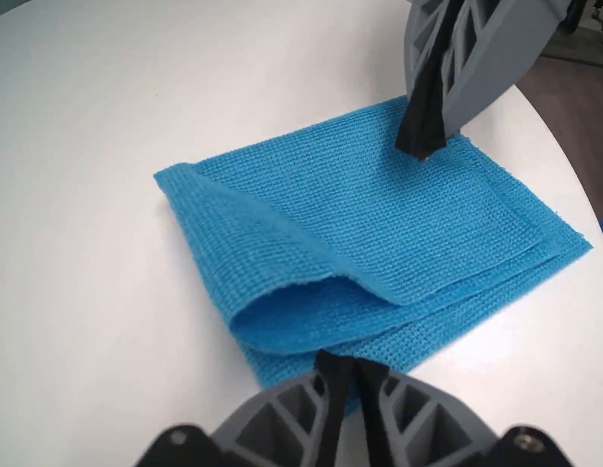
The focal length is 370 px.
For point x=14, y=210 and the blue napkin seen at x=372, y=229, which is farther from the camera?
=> point x=14, y=210
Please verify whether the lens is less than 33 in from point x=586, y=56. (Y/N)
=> N
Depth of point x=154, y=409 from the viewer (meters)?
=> 0.121 m
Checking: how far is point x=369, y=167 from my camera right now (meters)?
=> 0.176 m
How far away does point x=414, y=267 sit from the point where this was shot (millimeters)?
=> 144 mm
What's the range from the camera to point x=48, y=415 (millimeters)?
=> 123 mm
